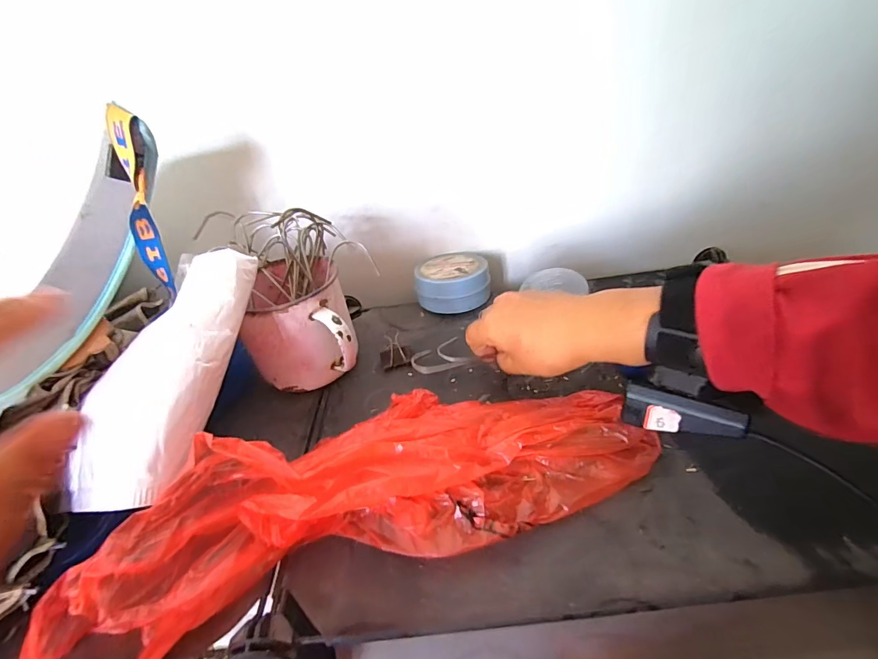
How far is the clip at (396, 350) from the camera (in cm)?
43.5
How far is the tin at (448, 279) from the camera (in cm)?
51.1
